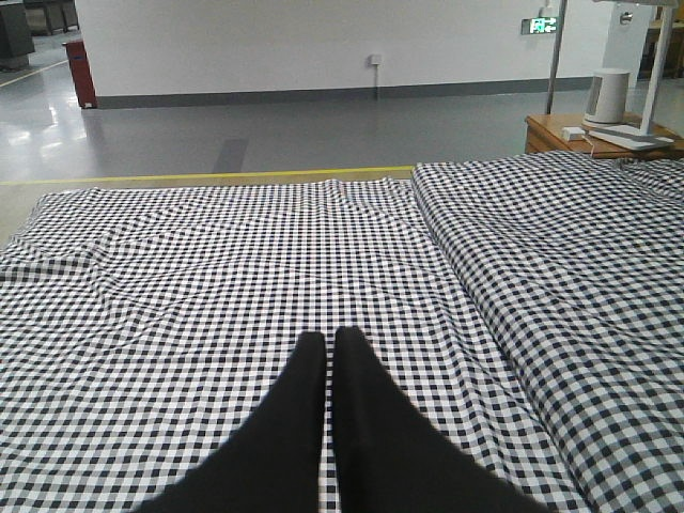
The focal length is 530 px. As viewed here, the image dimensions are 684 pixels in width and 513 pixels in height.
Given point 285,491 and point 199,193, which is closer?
point 285,491

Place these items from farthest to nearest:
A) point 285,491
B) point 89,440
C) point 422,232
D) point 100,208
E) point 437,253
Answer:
point 100,208 > point 422,232 > point 437,253 > point 89,440 > point 285,491

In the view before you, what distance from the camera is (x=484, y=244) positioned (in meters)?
0.983

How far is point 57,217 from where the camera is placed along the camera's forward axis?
4.341 ft

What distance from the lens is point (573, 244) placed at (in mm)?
964

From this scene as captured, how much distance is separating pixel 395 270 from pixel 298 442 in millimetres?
973

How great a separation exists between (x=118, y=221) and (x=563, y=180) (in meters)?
1.048

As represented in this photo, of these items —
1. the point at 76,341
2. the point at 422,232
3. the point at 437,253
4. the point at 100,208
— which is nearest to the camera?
the point at 76,341

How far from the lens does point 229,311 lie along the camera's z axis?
927 millimetres

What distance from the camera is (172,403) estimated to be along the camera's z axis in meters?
0.728

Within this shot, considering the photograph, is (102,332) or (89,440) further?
(102,332)

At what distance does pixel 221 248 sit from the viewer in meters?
1.149

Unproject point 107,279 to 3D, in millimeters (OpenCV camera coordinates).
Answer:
(-436, 88, 1042)

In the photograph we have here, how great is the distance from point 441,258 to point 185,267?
1.704 feet

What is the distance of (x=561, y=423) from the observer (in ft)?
2.064

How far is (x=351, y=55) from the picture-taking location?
4.430 meters

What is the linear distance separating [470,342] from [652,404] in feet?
0.898

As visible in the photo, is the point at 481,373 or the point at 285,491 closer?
the point at 285,491

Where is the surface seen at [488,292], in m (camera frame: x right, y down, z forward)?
(0.260, 0.095, 0.871)

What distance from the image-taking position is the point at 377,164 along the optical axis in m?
3.116

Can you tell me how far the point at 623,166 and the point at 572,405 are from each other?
3.280 feet

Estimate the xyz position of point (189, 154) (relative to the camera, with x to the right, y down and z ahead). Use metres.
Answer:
(-0.897, -0.513, 3.380)

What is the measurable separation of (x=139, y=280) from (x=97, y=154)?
270.2 cm
